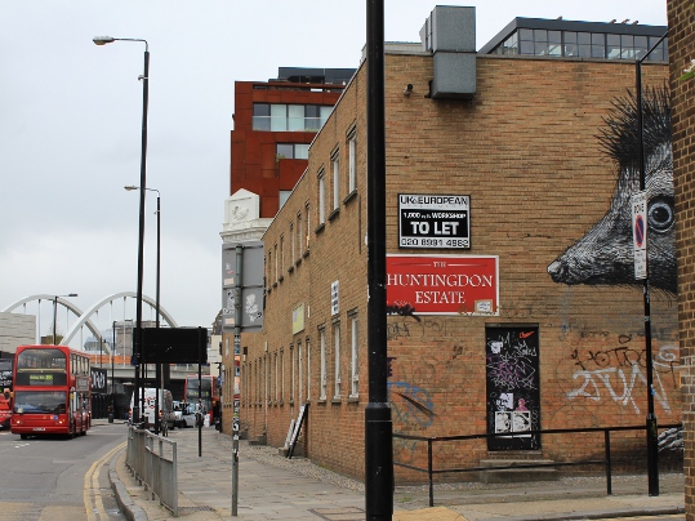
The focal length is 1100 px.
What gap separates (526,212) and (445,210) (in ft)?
4.83

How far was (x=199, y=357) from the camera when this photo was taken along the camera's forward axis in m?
28.0

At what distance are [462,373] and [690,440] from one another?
30.3 ft

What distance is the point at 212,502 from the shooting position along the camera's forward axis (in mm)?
16858

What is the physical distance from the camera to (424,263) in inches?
755

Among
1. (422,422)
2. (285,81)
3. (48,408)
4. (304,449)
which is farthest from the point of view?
(285,81)

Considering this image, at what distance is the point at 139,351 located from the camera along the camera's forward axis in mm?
27752

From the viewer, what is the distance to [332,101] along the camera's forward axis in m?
69.6

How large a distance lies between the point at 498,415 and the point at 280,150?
49159 millimetres

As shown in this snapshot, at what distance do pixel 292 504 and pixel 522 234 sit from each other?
648cm

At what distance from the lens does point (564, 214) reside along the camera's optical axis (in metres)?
19.7

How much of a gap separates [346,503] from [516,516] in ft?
12.6

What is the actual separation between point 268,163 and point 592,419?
48.1m

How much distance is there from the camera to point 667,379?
19378 millimetres

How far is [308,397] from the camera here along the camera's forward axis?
28539mm

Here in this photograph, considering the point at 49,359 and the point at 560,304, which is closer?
the point at 560,304

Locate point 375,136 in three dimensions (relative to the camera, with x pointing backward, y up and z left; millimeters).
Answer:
(-8846, 997, -227)

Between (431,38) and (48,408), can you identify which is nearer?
(431,38)

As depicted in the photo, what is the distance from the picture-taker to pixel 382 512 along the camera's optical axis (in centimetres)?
847

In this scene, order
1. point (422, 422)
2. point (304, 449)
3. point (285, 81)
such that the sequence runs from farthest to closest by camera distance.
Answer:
point (285, 81)
point (304, 449)
point (422, 422)

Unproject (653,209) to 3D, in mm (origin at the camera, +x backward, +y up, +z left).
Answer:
(-20300, 935, -5606)

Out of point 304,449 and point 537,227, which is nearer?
point 537,227

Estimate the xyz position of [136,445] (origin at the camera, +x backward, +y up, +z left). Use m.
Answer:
(-22.37, -3.76, 4.29)
